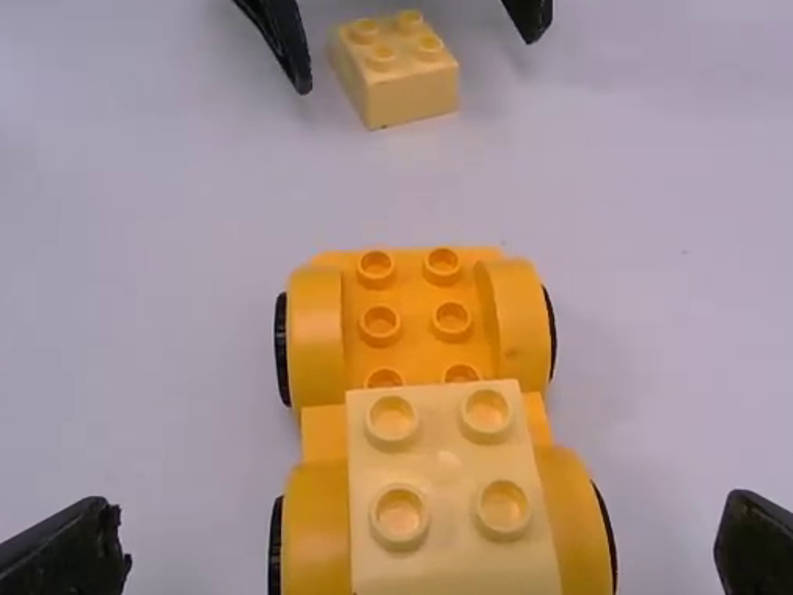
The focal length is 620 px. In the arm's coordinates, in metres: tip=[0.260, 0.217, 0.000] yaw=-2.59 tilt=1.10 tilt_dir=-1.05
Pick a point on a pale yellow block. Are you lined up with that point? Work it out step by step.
Pale yellow block: pixel (453, 550)
Where the gripper would land if lowered vertically: (419, 529)
Error right in the image ≈ 0.006 m
Error up in the image ≈ -0.002 m
Image right, in the arm's axes = (cos(yaw), sin(yaw)) = (cos(-2.59), sin(-2.59)) = (-0.852, -0.524)
Image up, in the arm's axes = (-sin(yaw), cos(yaw)) = (0.524, -0.852)
Move = error right × image right + error up × image up = 0.006 × (-0.852, -0.524) + (-0.002) × (0.524, -0.852) = (-0.006, -0.001) m
New position = tip + move = (0.260, 0.217) + (-0.006, -0.001) = (0.254, 0.216) m
Length of the move = √((-0.006)² + (-0.001)²) = 0.006 m
Lined up (within 0.02 m)? 0.006 < 0.02, so yes
